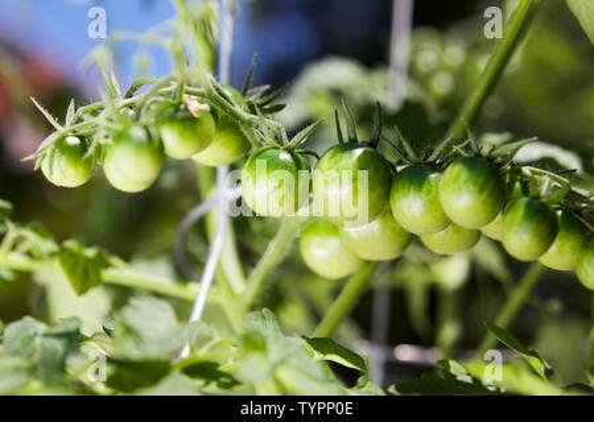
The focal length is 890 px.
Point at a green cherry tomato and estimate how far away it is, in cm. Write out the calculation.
Location: (351, 183)
Opposite edges: (334, 222), (368, 144)
Span in pixels = sqrt((368 - 334)**2 + (222 - 144)**2) = 85 px
Physical span ~ 2.9 cm
Distance from the camera = focal length * physical span / span in pixels = 890 * 2.9 / 85 = 30.4 cm
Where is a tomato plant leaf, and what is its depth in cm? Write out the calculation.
Location: (520, 350)
Opposite edges: (485, 322), (552, 373)
Span in pixels = sqrt((552 - 485)**2 + (373 - 322)**2) = 84 px
Physical span ~ 2.9 cm
Distance from the camera = focal length * physical span / span in pixels = 890 * 2.9 / 84 = 30.7 cm
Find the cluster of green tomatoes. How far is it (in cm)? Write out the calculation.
Location: (148, 147)
Opposite edges: (42, 170), (238, 128)
Span in pixels = sqrt((238 - 42)**2 + (170 - 128)**2) = 200 px
Physical span ~ 6.4 cm
Distance from the camera = focal length * physical span / span in pixels = 890 * 6.4 / 200 = 28.5 cm
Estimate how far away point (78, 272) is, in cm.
38.6
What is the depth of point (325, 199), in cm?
30.3
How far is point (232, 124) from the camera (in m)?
0.32
